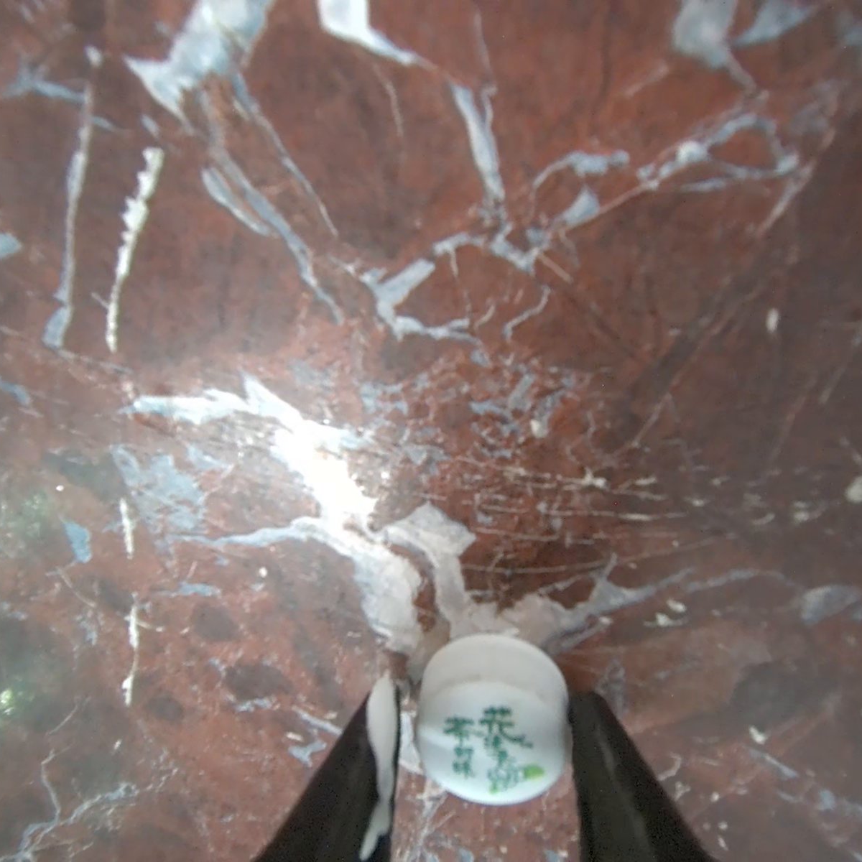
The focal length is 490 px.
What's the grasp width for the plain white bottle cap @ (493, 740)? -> 2.8 cm, roughly.
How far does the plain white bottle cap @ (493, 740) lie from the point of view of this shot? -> Depth: 8.8 cm.
